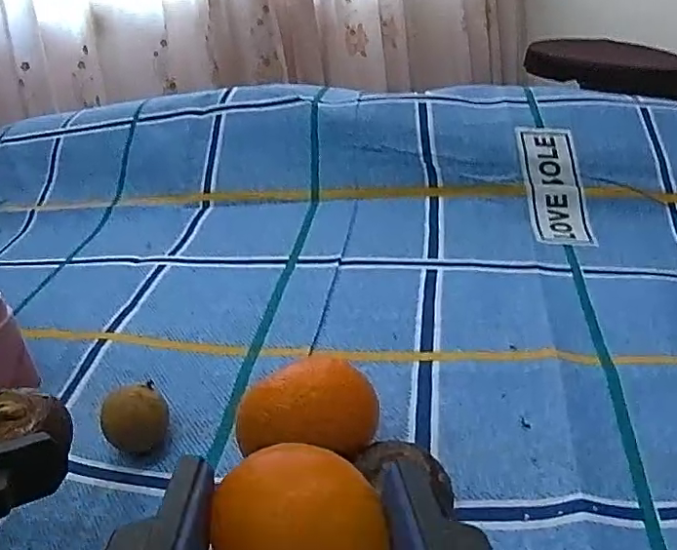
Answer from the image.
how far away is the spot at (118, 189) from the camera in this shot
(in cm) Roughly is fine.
The spot at (118, 189) sits about 43 centimetres away.
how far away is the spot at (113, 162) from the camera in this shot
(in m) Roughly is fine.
It's roughly 0.44 metres from the lens.
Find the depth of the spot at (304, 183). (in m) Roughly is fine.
The depth is 0.40 metres.
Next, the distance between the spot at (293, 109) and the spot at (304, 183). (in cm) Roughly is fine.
roughly 6 centimetres
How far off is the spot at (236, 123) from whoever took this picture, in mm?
Somewhere near 425 millimetres.
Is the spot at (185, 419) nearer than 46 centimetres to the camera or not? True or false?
true
